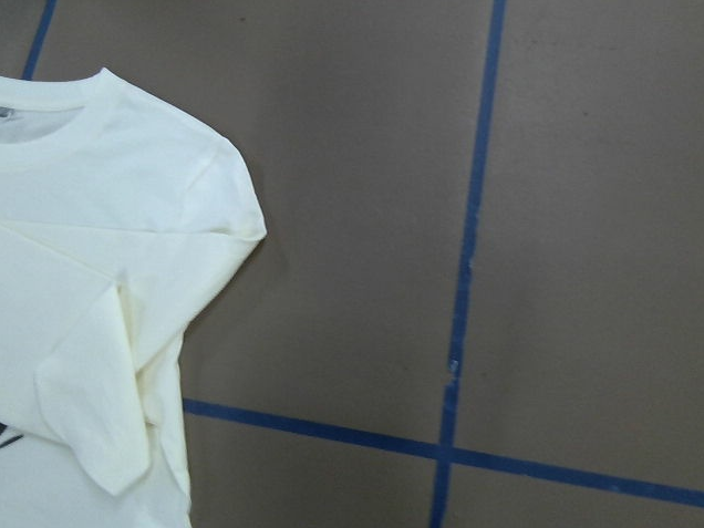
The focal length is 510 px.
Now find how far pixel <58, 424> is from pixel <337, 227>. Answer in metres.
0.253 m
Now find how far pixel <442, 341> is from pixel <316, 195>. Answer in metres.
0.148 m
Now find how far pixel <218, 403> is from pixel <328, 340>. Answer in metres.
0.092 m
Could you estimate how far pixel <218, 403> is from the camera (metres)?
0.376 m
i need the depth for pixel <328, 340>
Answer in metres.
0.378 m
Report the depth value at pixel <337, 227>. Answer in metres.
0.396 m
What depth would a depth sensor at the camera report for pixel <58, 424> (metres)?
0.377 m
